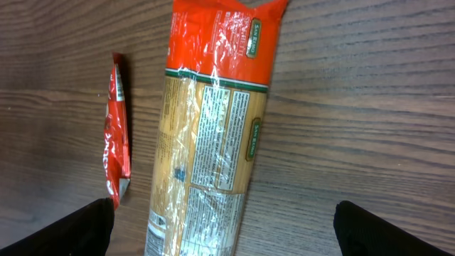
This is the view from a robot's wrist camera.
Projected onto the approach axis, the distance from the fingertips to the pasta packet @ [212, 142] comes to 7.5 centimeters.
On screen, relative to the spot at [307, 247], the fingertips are higher.
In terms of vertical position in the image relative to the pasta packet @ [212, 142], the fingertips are further down.
